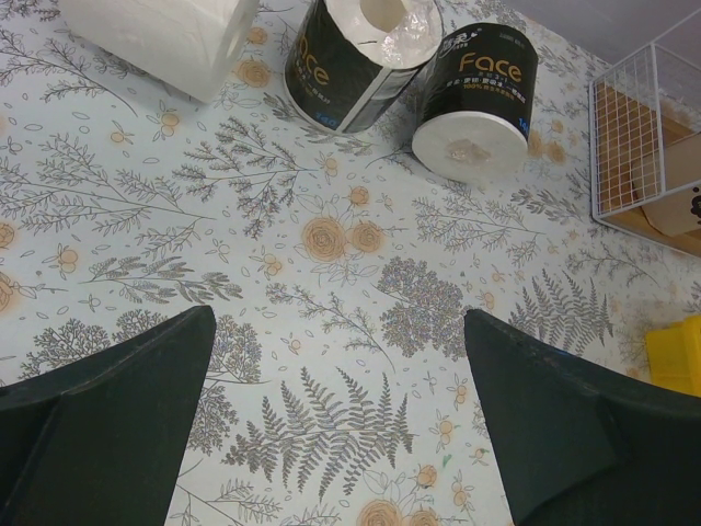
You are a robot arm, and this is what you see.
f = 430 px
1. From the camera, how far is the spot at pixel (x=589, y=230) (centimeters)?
50 cm
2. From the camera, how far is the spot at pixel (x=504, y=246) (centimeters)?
45 cm
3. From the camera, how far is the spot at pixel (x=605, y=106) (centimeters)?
55 cm
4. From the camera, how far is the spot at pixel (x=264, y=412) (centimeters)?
33 cm
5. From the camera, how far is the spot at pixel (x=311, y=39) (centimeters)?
32 cm
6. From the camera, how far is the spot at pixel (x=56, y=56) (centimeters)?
32 cm
